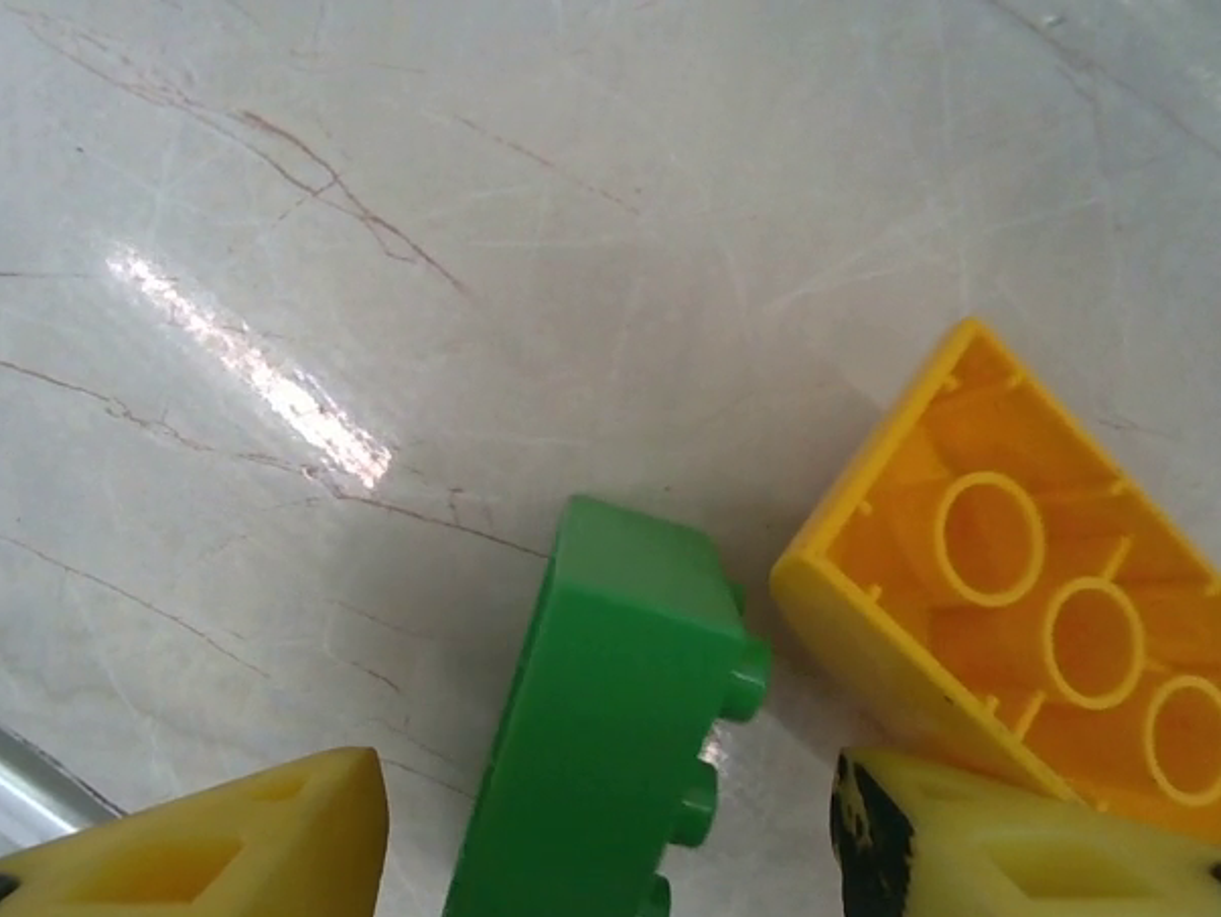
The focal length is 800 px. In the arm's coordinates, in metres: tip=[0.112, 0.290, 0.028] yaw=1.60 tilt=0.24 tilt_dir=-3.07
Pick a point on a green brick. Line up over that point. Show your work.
Green brick: pixel (605, 751)
Where the gripper would land: (607, 790)
Gap right in the picture ~ -0.001 m
Gap up in the picture ~ 0.014 m
Picture right, in the arm's axes = (cos(yaw), sin(yaw)) = (cos(1.60), sin(1.60)) = (-0.029, 1.000)
Picture up, in the arm's axes = (-sin(yaw), cos(yaw)) = (-1.000, -0.029)
Move = gap right * picture right + gap up * picture up = -0.001 * (-0.029, 1.000) + 0.014 * (-1.000, -0.029) = (-0.014, -0.001) m
Goal = tip + move = (0.112, 0.290) + (-0.014, -0.001) = (0.098, 0.289) m
Distance to move = sqrt((-0.014)**2 + (-0.001)**2) = 0.014 m
Lined up before the move (within 0.02 m)? 0.014 < 0.02, so yes
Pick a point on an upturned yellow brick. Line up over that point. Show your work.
Upturned yellow brick: pixel (1051, 609)
Where the gripper would land: (607, 790)
Gap right in the picture ~ 0.046 m
Gap up in the picture ~ 0.024 m
Picture right, in the arm's axes = (cos(yaw), sin(yaw)) = (cos(1.60), sin(1.60)) = (-0.029, 1.000)
Picture up, in the arm's axes = (-sin(yaw), cos(yaw)) = (-1.000, -0.029)
Move = gap right * picture right + gap up * picture up = 0.046 * (-0.029, 1.000) + 0.024 * (-1.000, -0.029) = (-0.025, 0.045) m
Goal = tip + move = (0.112, 0.290) + (-0.025, 0.045) = (0.087, 0.335) m
Distance to move = sqrt((-0.025)**2 + 0.045**2) = 0.051 m
Lined up before the move (within 0.02 m)? 0.051 >= 0.02, so no
